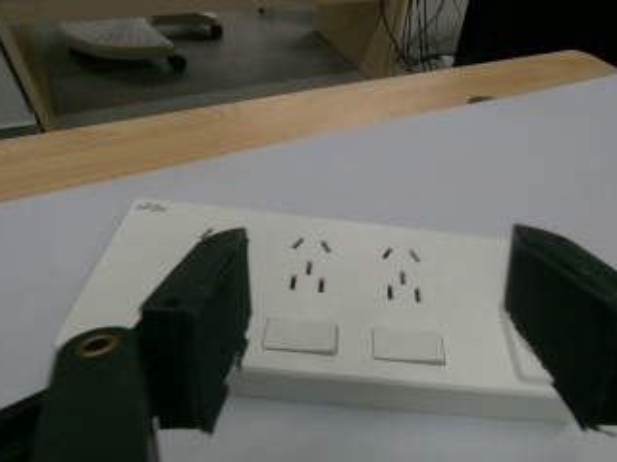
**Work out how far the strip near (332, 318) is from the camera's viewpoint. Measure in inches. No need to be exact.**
approximately 7 inches

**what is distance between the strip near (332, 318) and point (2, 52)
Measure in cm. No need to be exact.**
approximately 129 centimeters

